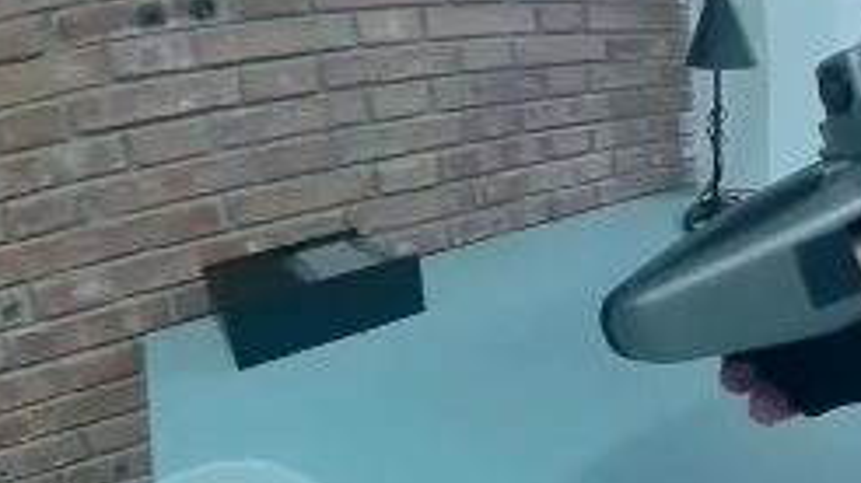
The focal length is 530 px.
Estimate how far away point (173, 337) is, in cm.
72.4
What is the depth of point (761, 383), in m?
0.160
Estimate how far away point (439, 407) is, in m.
0.486
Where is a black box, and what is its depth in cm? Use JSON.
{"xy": [281, 302], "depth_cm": 60.5}
